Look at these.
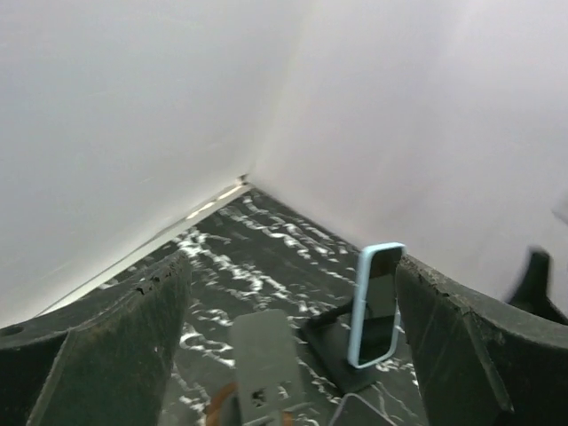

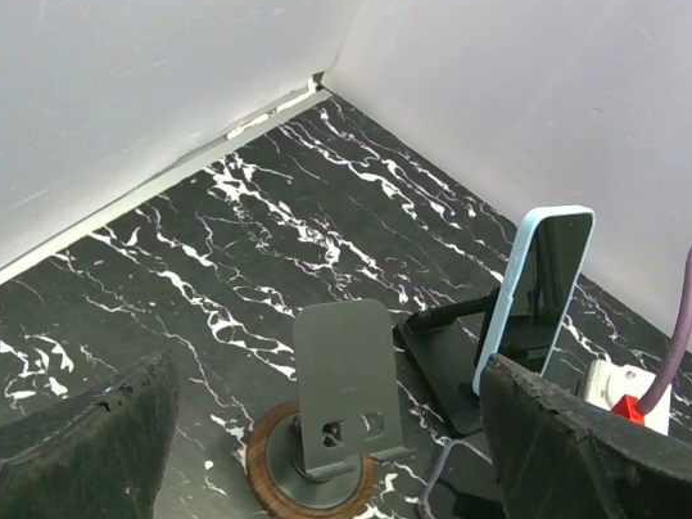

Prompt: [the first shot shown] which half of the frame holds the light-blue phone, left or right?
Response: Right.

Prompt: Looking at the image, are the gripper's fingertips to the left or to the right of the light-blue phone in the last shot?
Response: Left.

